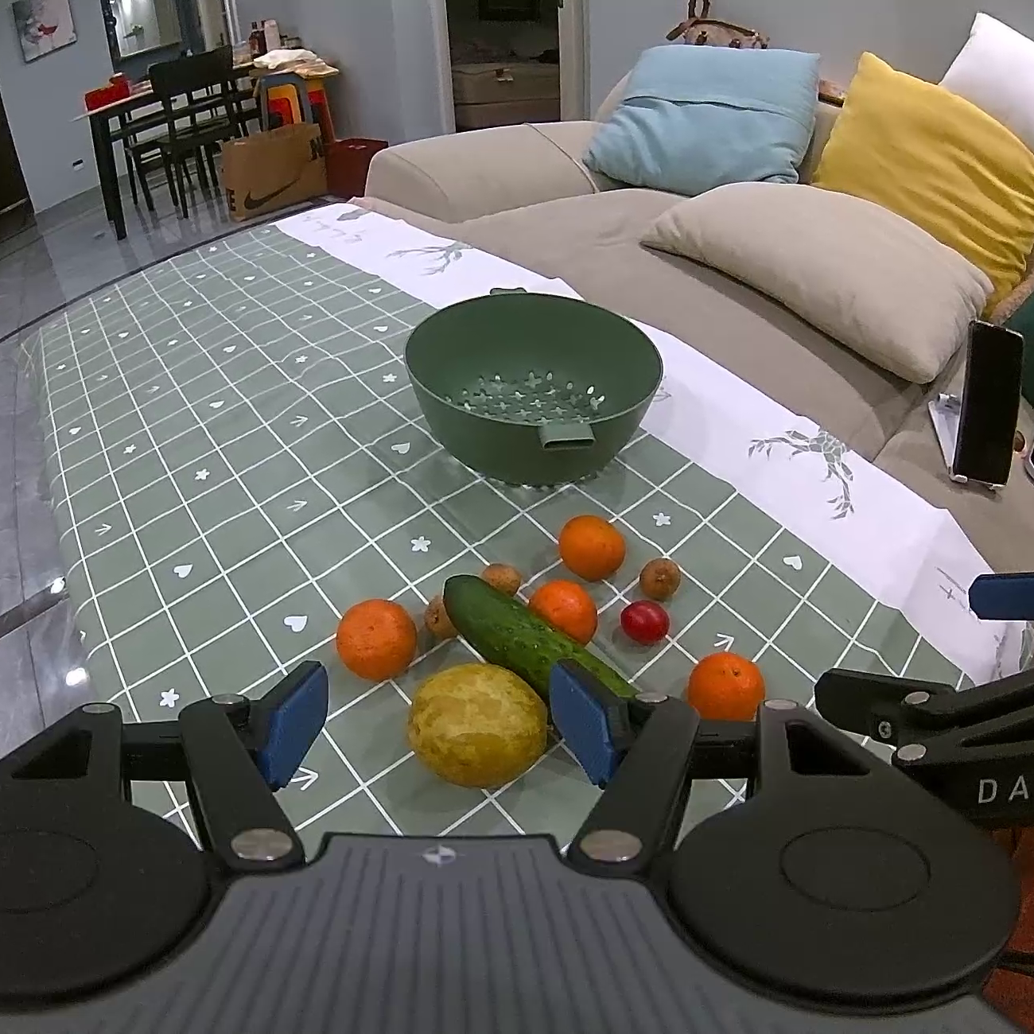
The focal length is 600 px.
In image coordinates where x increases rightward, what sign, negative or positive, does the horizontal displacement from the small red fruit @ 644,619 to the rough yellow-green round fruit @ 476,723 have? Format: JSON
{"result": "negative"}
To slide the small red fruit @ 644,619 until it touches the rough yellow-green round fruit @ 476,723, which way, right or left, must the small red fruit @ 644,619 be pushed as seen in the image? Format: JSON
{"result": "left"}
